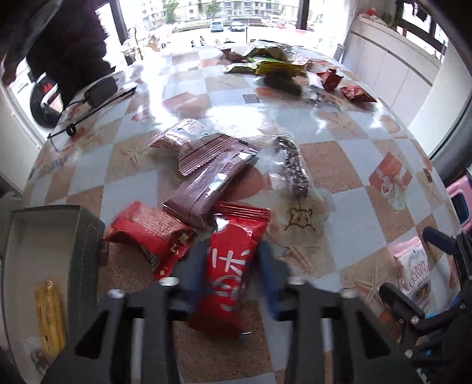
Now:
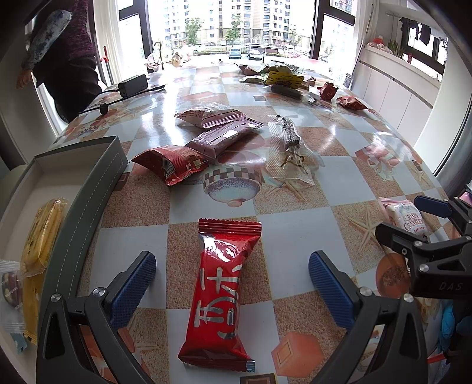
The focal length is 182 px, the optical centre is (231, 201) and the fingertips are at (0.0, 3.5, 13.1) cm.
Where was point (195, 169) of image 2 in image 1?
[183, 249]
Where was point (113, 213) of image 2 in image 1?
[107, 295]
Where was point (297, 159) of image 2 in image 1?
[304, 217]
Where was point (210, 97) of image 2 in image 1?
[189, 102]
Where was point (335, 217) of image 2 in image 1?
[342, 284]
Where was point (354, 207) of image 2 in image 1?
[363, 263]
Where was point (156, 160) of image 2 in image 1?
[134, 243]
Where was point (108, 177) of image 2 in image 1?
[89, 258]
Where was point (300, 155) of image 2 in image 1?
[308, 208]
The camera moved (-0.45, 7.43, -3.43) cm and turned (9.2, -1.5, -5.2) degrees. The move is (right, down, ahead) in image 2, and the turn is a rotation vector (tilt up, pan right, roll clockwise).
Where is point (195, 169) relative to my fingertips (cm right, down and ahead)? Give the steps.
Match in image 1: (183, 249)
Lens distortion: small
Corrected for the turn = (183, 249) rotated by (-9.2, 1.5, 5.2) degrees = (180, 277)
Shift in y = 277 - 169 = 108 px
Pixels from centre = 277 - 201 = 76 px
Depth = (focal length * move down - pixels from centre * move ahead) / shift = (182 * 7.43 - 76 * (-3.43)) / 108 = (1352.26 - (-260.68)) / 108 = 1612.94 / 108 = 14.9 cm
Right of the camera: about -3.1 cm
Down from the camera: about -2.7 cm
Offset = (right, down, depth) - fingertips = (-3.1, -2.7, 14.9) - (0.0, 3.5, 13.1) = (-3.1, -6.2, 1.8) cm
Would the fingertips close on that exact spot? no
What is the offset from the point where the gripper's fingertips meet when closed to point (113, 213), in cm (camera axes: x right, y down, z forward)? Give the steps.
Match in image 1: (107, 295)
Lens distortion: too large to triangulate
Estimated depth: about 13.3 cm
Right of the camera: about -10.3 cm
Down from the camera: about 1.0 cm
Offset = (right, down, depth) - fingertips = (-10.3, 1.0, 13.3) - (0.0, 3.5, 13.1) = (-10.3, -2.5, 0.2) cm
Would the fingertips close on that exact spot? no
